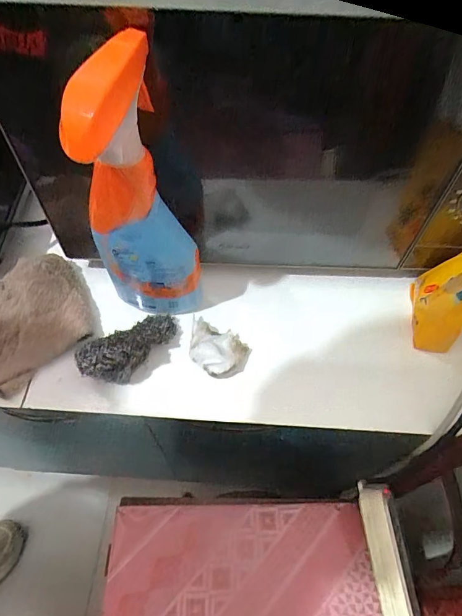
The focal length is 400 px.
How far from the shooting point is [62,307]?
436mm

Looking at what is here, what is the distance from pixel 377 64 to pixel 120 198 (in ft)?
1.089

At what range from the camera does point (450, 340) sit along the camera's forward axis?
0.422 meters

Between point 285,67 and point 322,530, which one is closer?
point 285,67

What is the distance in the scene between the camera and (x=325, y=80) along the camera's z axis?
42.8 cm

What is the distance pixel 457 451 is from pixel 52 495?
106.9 centimetres

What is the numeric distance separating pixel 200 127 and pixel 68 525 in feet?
3.641

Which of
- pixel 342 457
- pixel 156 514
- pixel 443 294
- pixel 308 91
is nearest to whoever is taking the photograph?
pixel 443 294

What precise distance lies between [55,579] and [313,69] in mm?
1214

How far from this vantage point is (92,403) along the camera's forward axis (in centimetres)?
40.4

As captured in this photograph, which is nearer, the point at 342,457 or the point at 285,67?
the point at 285,67

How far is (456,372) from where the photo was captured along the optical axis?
43.8cm

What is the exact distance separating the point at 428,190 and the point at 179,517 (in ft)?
1.551

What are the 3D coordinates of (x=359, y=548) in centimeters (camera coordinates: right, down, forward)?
(14.6, 27.4, 45.6)

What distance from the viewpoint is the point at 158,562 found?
0.447 meters

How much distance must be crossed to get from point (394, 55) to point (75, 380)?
493mm

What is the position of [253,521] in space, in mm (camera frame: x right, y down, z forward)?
(27, 248, 466)

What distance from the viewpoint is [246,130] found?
0.382 m

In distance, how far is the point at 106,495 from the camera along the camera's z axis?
3.604ft

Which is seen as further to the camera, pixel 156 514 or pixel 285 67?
pixel 156 514

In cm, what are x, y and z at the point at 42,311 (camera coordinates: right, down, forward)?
(-19.8, 0.3, 42.1)

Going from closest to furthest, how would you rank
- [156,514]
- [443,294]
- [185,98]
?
[185,98]
[443,294]
[156,514]

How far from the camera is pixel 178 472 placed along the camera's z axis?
73.6 cm
